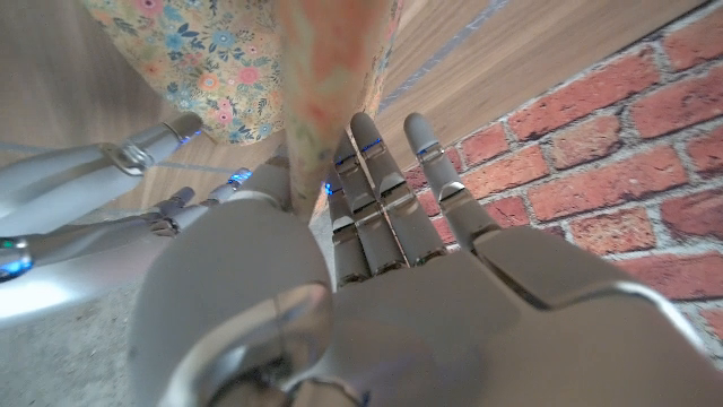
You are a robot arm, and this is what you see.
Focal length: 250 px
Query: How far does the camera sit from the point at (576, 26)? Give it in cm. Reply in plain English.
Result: Measured from the camera, the point at (576, 26) is 32.3 centimetres away.
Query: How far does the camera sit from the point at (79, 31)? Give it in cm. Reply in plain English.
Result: Measured from the camera, the point at (79, 31) is 20.9 centimetres away.
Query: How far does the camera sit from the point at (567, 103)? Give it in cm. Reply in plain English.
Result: Measured from the camera, the point at (567, 103) is 42.8 centimetres away.
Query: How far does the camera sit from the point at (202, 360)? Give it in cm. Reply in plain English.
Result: Measured from the camera, the point at (202, 360) is 4.4 centimetres away.
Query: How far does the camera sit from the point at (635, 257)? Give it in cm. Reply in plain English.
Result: Measured from the camera, the point at (635, 257) is 37.1 centimetres away.
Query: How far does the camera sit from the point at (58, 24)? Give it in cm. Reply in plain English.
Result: Measured from the camera, the point at (58, 24) is 20.1 centimetres away.
